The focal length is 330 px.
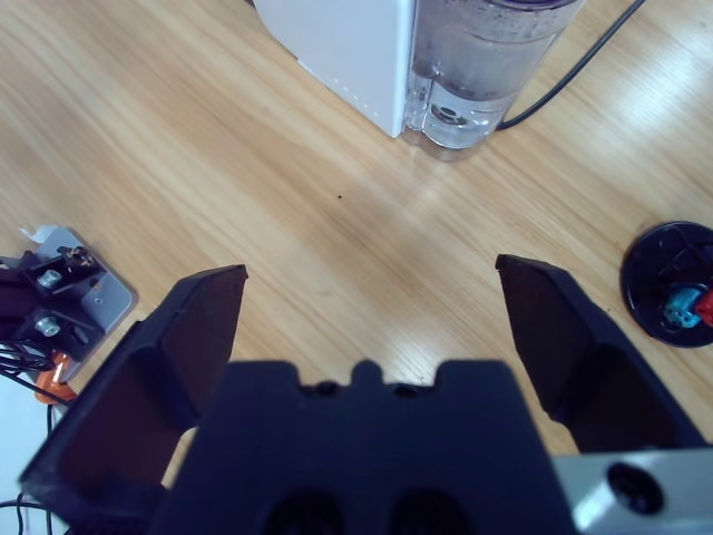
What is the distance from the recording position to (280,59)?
326 millimetres

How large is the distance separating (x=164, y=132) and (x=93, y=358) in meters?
0.229

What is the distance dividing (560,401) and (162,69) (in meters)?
0.433

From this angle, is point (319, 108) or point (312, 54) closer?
point (312, 54)

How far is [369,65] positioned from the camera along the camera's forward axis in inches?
9.43

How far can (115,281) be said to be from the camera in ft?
1.004

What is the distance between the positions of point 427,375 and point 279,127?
0.891 feet

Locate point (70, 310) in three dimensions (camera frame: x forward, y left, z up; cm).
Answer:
(29.1, 26.3, -2.4)

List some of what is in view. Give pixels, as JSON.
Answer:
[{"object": "dark cable", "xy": [579, 67]}]

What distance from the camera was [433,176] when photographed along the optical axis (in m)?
0.309

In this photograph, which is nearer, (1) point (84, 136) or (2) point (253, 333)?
(2) point (253, 333)

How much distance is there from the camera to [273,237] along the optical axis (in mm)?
311

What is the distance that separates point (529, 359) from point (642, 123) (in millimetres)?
338

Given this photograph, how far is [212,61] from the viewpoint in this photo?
329mm

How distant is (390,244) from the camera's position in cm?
30.6

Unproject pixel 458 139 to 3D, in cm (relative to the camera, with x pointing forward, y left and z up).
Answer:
(27.3, -7.7, 11.8)

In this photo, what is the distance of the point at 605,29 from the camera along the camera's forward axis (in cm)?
31.2
